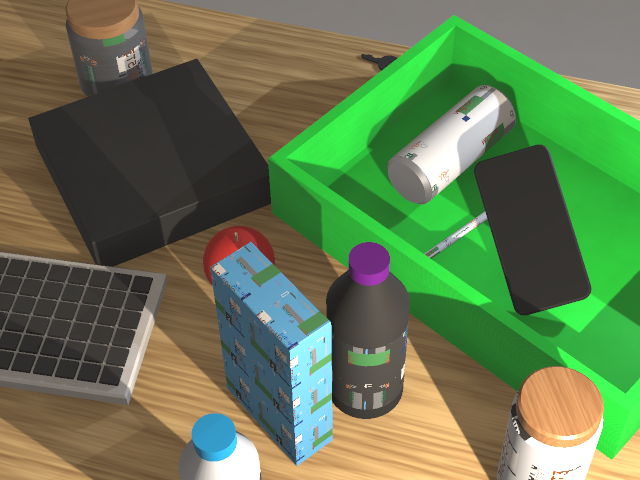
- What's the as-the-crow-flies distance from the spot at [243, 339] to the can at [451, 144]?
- about 31.5 centimeters
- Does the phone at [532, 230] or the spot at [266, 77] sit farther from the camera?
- the spot at [266, 77]
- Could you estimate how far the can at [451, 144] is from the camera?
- about 108.9 centimeters
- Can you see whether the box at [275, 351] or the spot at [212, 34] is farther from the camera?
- the spot at [212, 34]
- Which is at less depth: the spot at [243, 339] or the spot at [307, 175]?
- the spot at [243, 339]
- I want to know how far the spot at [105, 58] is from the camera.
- about 114.9 centimeters
